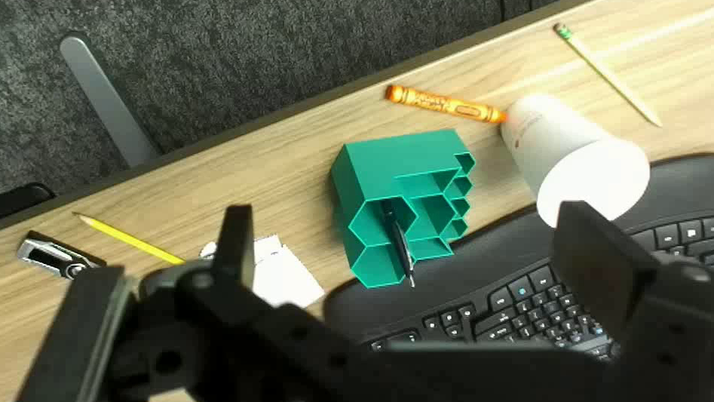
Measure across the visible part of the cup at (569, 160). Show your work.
Actual size ≈ 8.9 cm
Edge pixels: (539, 213), (592, 121)
Size in the image = √((592 − 539)² + (213 − 121)²) = 106 px
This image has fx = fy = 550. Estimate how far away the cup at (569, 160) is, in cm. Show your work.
Depth = focal length × actual size / size in the image = 550 × 8.9 / 106 = 46.2 cm
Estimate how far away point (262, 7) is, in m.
1.23
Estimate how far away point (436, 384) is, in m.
0.08
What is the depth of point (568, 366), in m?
0.09
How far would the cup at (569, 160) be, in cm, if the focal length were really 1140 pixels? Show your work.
Depth = focal length × actual size / size in the image = 1140 × 8.9 / 106 = 95.7 cm
